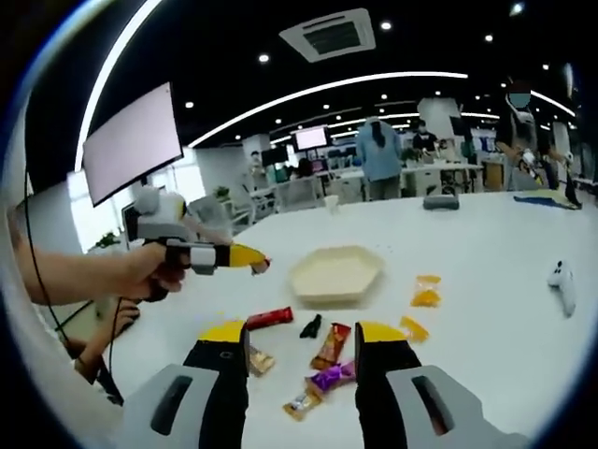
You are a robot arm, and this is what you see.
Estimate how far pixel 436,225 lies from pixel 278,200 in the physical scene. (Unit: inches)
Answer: Best guess: 79.7 in.
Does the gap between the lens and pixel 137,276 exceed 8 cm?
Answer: yes
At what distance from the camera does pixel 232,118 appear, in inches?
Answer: I'd estimate 146.1 in.
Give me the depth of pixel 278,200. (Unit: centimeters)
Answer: Its depth is about 239.4 cm.
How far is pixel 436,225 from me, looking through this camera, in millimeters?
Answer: That's 544 mm.
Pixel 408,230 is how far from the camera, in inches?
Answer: About 22.4 in.
